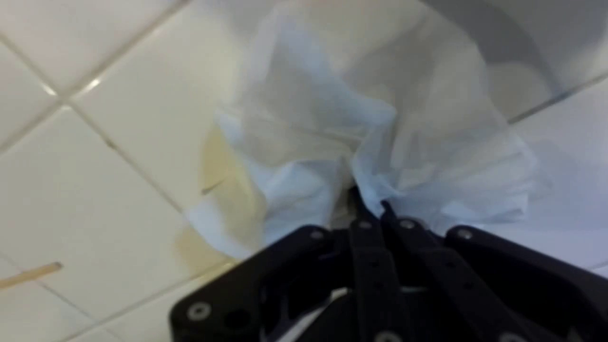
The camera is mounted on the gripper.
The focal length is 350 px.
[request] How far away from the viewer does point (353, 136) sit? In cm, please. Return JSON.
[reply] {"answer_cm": 14.6}
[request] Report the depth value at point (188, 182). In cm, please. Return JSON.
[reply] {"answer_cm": 16.9}
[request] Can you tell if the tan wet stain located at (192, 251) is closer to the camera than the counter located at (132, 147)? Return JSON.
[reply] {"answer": false}
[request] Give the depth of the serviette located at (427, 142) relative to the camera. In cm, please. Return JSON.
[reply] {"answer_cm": 14.6}
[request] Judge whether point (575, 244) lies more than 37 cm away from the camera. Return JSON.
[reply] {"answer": false}
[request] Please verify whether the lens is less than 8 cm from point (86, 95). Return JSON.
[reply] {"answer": false}
